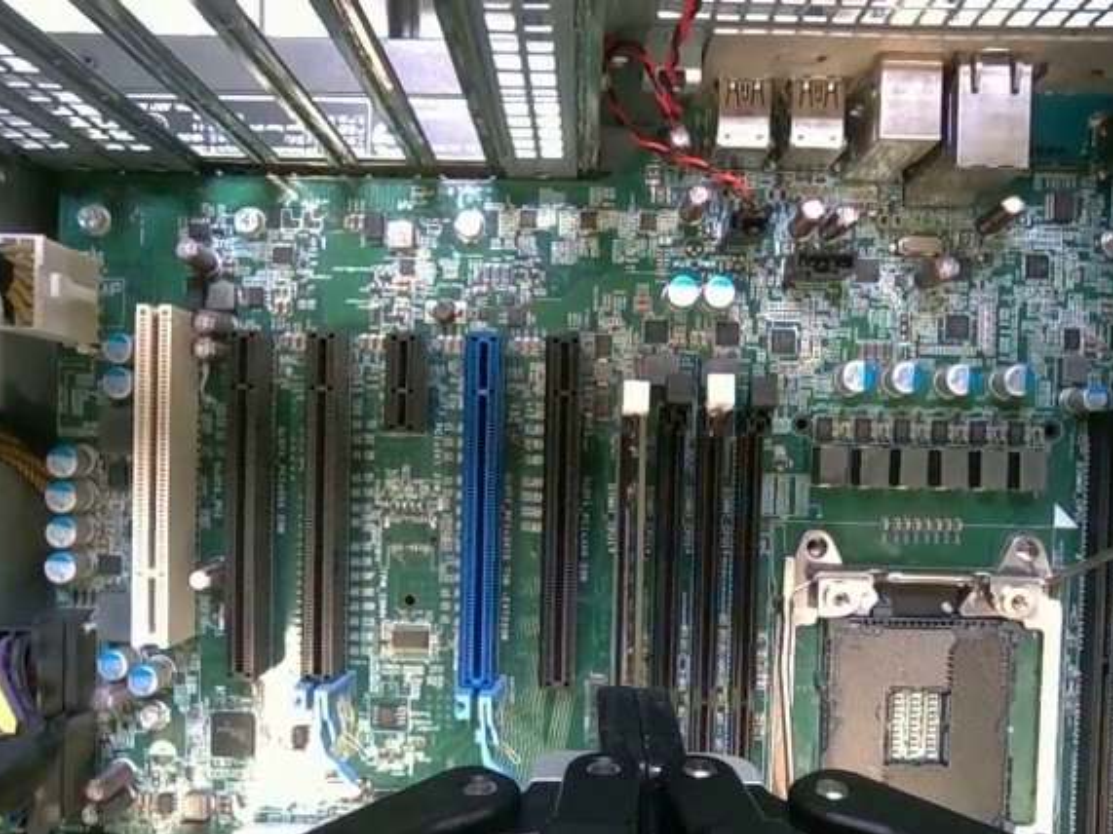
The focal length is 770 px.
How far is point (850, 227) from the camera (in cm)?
19.4
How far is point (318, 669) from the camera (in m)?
0.199
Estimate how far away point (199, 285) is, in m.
0.204
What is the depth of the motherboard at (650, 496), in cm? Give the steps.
Physical size ~ 26.8 cm
Opposite edges: (68, 532), (1084, 470)
Apparent size = sqrt((1084 - 68)**2 + (532 - 470)**2) = 1018 px
Depth = focal length * physical size / apparent size = 770 * 26.8 / 1018 = 20.3 cm
